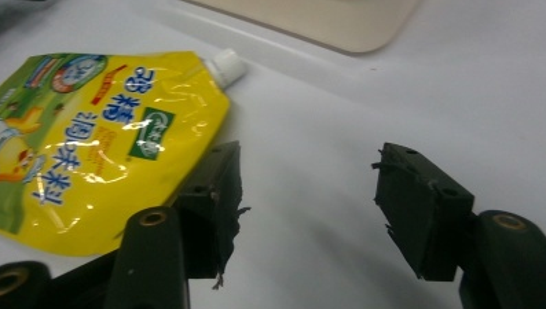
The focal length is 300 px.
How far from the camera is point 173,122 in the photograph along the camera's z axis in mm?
180

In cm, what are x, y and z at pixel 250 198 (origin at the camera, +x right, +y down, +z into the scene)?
(-1.2, 2.5, 17.0)

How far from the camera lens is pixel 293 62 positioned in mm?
210

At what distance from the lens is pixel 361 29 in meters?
0.18

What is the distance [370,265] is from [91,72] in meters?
0.21

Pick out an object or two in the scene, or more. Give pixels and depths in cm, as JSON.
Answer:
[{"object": "pouch", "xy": [92, 138], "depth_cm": 17.9}]

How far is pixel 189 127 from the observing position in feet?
0.58

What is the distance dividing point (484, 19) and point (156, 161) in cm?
22.7

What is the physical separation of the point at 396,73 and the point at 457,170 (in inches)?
2.83

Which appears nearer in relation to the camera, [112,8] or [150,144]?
[150,144]

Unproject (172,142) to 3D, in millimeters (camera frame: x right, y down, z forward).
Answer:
(-58, -7, 175)

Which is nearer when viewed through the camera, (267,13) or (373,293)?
(373,293)

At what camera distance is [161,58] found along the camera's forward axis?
0.21m

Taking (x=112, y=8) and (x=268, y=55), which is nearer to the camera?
(x=268, y=55)

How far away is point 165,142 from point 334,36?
0.12 meters

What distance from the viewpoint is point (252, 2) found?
0.699ft

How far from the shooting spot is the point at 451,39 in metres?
0.19

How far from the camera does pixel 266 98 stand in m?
0.20
